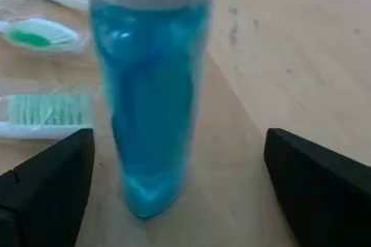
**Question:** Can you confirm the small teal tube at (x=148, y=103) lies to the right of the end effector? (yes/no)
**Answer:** No

